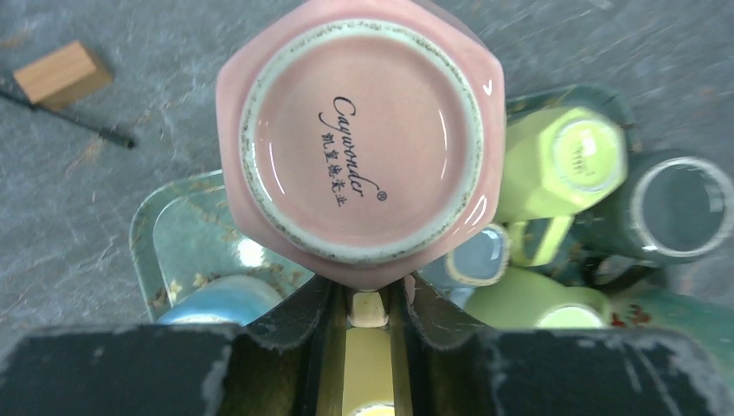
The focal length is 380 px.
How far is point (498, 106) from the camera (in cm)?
7.4
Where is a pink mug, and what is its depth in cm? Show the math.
Position in the image: (360, 91)
Opposite edges: (220, 145), (503, 145)
Span in pixels = 503 − 220 = 283 px
True span ≈ 5.7 cm
Depth = focal length × true span / span in pixels = 380 × 5.7 / 283 = 7.7 cm
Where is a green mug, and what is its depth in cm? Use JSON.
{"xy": [564, 171], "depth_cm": 22.9}
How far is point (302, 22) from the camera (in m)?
0.07
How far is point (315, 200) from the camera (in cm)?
7.6
